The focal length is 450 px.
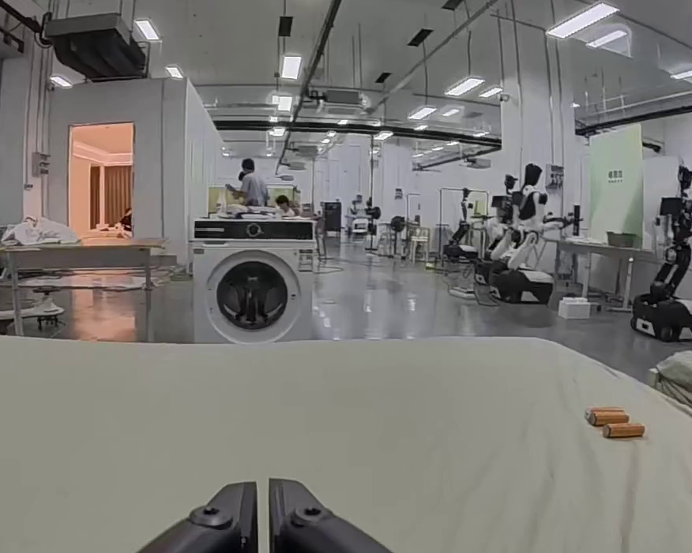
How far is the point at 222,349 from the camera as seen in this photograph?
0.975m

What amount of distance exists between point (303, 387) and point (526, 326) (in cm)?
352.5

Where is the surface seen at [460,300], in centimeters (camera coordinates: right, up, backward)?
(128.4, -26.6, -496.1)

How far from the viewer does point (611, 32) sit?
23.568 ft

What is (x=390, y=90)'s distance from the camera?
827.4 cm

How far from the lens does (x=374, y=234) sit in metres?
7.728

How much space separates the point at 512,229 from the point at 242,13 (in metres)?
6.467

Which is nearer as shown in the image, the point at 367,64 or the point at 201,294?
the point at 201,294

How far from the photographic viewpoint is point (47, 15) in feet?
15.645

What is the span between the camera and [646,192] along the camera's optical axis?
4516 millimetres

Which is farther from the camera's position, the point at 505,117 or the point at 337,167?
the point at 337,167

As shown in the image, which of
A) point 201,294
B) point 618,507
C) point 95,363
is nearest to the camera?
point 618,507

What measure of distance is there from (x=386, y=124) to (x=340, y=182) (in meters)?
1.448

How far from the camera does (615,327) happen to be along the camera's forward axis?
3862 millimetres

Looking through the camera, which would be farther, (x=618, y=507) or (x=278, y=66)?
(x=278, y=66)

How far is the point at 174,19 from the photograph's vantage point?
7492 millimetres

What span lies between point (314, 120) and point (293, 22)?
211.8 centimetres

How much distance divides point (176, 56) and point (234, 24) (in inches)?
52.99

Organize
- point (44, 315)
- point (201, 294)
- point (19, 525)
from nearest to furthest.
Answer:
point (19, 525)
point (201, 294)
point (44, 315)

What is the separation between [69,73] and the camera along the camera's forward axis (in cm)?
609.3

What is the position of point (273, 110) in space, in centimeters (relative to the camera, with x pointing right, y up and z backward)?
(-135.0, 330.1, -840.3)

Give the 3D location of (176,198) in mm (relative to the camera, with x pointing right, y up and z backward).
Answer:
(-2619, 1247, -6599)

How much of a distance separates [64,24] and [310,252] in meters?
5.325
